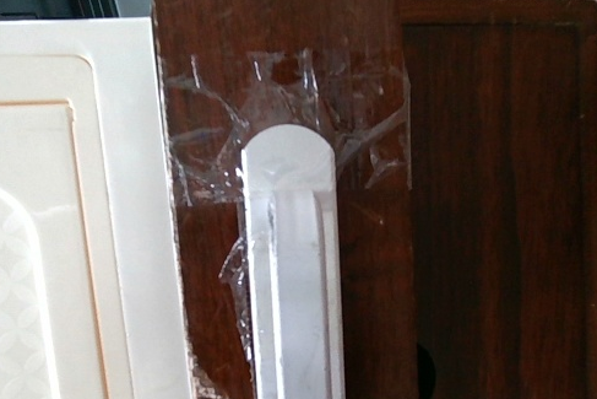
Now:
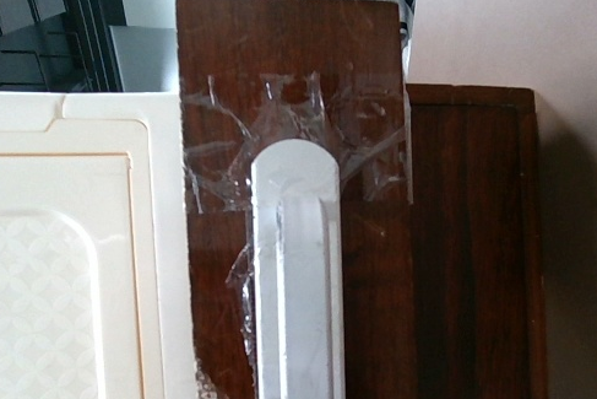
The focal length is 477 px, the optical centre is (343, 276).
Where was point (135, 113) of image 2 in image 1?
[74, 47]
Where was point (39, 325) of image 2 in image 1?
out of view
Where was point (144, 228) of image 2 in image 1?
[96, 199]
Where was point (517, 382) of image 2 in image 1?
[572, 380]
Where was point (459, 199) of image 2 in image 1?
[500, 151]
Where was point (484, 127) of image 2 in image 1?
[534, 53]
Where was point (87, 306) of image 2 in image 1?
[32, 299]
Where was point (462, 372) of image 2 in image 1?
[503, 370]
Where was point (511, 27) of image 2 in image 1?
out of view
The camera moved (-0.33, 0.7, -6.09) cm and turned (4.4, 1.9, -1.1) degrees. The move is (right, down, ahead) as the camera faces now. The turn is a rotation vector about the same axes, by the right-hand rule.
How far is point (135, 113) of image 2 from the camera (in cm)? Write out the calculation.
Same point in image 1: (74, 47)
Lens distortion: small
Corrected for the turn = (74, 47) rotated by (-4.4, -1.9, 1.1) degrees = (66, 82)
Disparity in x = 66 - 135 = -69 px
Pixels from centre = 66 - 343 = -277 px
Depth = (focal length * move right - pixels from centre * move ahead) / disparity = (477 * (-0.33) - (-277) * (-6.09)) / (-69) = (-157.41 - 1686.93) / (-69) = -1844.34 / (-69) = 26.7 cm
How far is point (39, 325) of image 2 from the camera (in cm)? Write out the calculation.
Same point in image 1: out of view, so can't triangulate
Depth by eye ~ 26.5 cm
